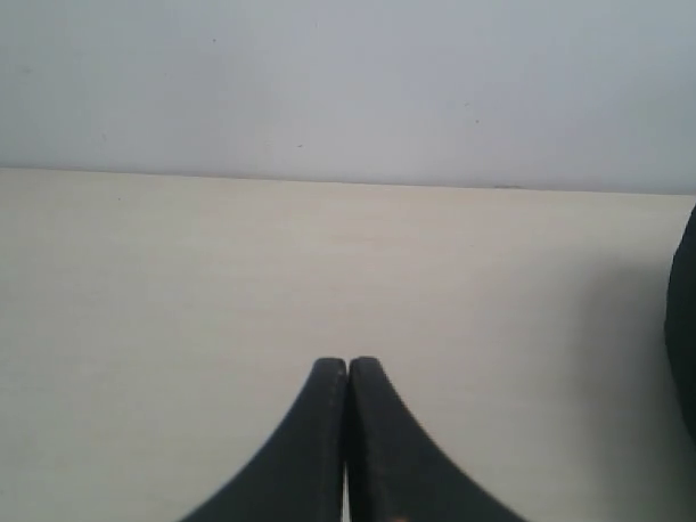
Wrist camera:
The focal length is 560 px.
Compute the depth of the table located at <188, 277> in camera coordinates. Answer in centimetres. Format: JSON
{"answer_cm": 51.3}

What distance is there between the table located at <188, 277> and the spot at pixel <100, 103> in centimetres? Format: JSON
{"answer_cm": 29.9}

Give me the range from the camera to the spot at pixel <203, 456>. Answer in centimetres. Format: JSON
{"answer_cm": 35.1}

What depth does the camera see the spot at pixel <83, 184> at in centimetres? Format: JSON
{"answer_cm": 68.1}

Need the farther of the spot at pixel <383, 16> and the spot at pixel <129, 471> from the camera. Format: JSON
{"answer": "spot at pixel <383, 16>"}

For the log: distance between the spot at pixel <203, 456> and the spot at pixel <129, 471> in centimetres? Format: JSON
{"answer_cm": 4.3}

